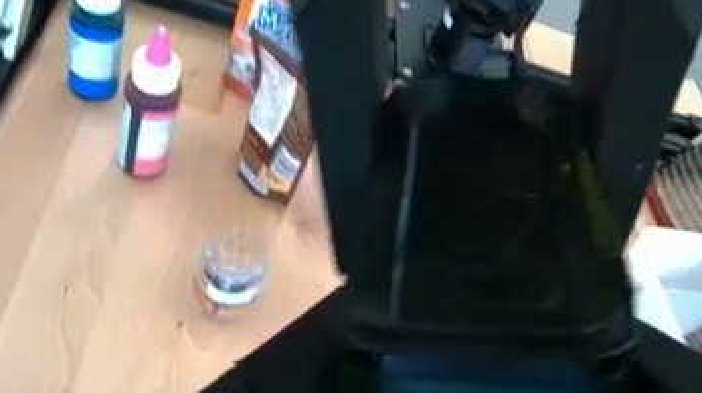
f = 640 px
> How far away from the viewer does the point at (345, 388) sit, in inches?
Roughly 3.3 inches.
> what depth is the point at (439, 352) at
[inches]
Roughly 2.9 inches.
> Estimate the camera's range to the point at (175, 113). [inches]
Roughly 16.9 inches.
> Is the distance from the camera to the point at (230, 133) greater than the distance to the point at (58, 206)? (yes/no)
Yes.
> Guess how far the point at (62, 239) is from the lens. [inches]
Roughly 16.5 inches.
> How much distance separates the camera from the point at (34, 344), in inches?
Roughly 14.7 inches.
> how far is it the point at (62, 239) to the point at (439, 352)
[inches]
Roughly 15.5 inches.
